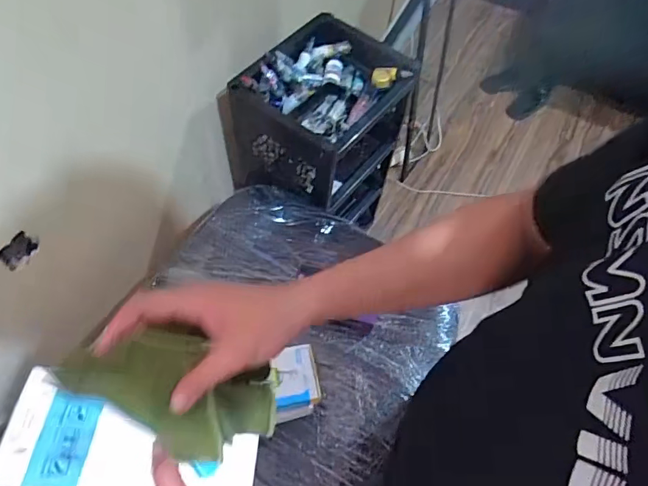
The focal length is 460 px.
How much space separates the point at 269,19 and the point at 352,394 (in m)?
1.077

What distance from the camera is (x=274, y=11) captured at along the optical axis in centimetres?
131.4

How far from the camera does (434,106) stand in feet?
6.456

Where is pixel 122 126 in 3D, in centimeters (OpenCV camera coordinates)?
(-71.7, -41.3, 164.8)

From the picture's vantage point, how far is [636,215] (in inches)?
10.26

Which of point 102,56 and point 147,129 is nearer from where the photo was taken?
point 102,56

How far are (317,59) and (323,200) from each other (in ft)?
1.119

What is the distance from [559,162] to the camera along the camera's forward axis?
1.944 m

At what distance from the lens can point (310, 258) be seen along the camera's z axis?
1.005m

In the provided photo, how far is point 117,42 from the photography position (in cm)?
136.3

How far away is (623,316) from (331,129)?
80.2 cm

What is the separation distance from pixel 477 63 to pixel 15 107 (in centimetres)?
192.4

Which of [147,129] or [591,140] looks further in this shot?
[591,140]

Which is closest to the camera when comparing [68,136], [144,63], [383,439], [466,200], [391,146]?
[383,439]

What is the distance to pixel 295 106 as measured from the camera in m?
1.044

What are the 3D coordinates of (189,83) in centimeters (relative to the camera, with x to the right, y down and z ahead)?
(-44.4, -52.9, 153.1)

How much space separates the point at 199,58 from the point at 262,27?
0.728 feet

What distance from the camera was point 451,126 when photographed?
2.025 m

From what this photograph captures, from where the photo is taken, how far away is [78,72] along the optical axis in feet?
4.717

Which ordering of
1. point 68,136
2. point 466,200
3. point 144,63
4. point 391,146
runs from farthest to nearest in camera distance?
point 466,200 > point 68,136 > point 144,63 > point 391,146

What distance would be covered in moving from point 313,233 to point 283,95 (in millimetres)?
317

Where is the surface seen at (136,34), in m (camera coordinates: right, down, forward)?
(-0.543, -0.603, 1.338)

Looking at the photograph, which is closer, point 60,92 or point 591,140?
point 60,92
